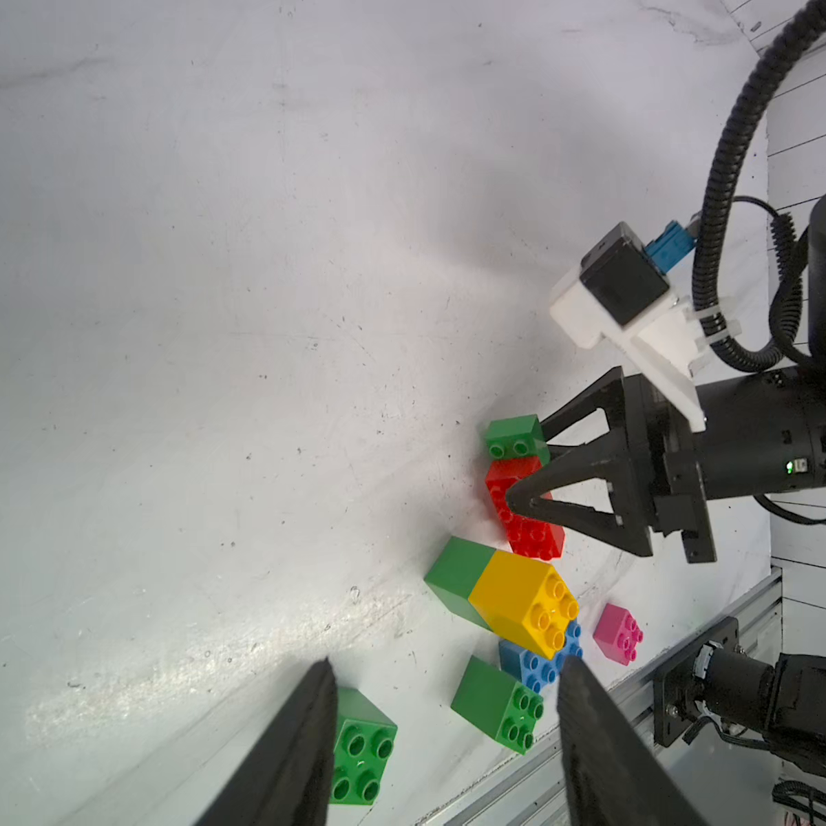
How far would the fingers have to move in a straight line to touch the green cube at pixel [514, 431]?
0.203 m
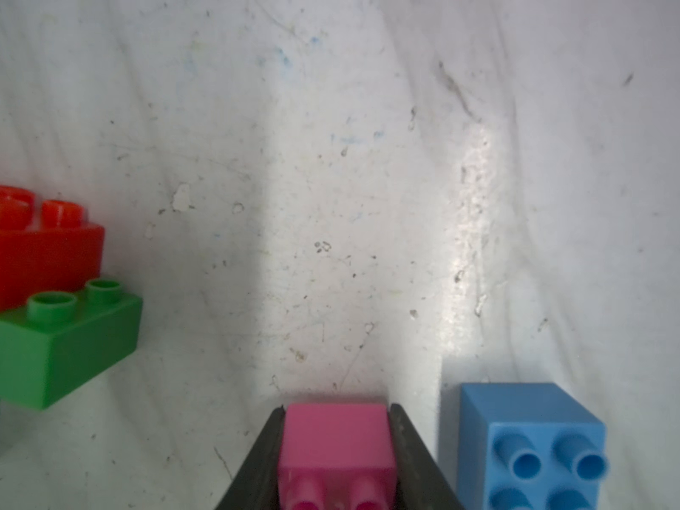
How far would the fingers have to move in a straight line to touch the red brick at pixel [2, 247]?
0.095 m
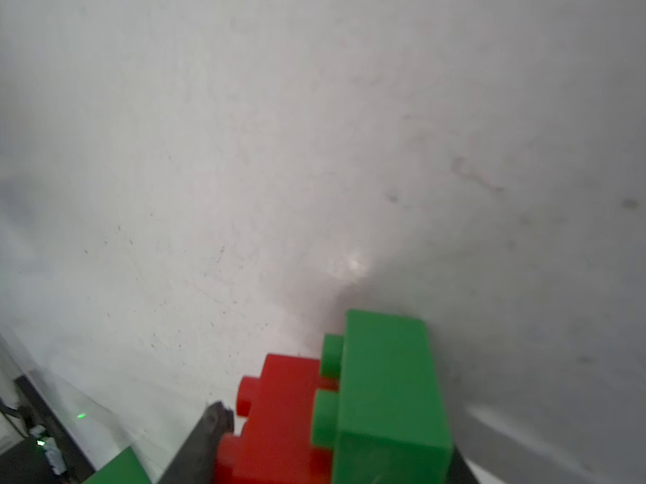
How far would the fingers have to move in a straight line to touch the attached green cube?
0.041 m
